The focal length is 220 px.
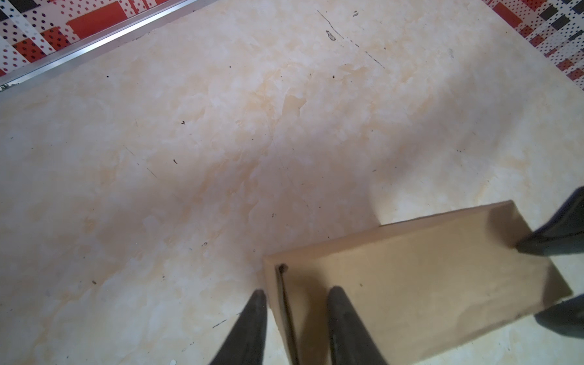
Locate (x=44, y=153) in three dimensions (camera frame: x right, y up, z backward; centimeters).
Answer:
(-25.9, 2.8, -23.6)

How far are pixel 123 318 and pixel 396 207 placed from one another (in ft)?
1.039

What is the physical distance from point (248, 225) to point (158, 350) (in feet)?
0.427

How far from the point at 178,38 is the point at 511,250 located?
399 mm

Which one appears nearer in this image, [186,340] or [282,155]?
[186,340]

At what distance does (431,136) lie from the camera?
12.99 inches

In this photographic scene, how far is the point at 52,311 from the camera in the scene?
0.203 metres

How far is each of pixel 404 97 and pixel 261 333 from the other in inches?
14.50

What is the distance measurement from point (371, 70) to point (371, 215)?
8.68 inches

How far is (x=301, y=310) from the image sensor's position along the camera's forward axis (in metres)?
0.095

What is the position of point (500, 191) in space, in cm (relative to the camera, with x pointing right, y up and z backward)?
(31.7, -1.2, -32.5)

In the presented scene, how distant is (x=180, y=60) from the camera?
293 mm

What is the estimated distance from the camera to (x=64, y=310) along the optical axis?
205 mm

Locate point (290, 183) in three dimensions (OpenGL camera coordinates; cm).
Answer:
(-0.1, -0.1, -27.2)

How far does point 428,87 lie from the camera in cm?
35.7

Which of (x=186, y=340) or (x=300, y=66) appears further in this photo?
(x=300, y=66)

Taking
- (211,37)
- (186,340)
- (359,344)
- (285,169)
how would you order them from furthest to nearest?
(211,37)
(285,169)
(186,340)
(359,344)

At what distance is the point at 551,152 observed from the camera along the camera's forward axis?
0.367 m

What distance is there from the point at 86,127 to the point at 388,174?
14.52 inches

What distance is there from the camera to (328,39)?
0.349m

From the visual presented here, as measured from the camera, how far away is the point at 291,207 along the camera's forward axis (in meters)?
0.264

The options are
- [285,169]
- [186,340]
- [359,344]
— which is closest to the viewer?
[359,344]

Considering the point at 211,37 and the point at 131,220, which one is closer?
the point at 131,220
